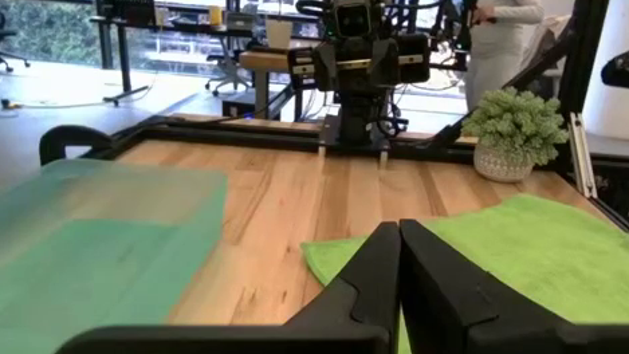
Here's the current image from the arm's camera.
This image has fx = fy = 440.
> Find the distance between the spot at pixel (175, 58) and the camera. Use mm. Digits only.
4107
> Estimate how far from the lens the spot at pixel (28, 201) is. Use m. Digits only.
0.457
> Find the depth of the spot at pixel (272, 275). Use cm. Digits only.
41.1
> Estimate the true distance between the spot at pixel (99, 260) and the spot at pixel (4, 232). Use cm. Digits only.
9.3
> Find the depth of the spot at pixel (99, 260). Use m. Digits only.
0.422
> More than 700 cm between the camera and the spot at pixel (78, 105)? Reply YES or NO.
NO
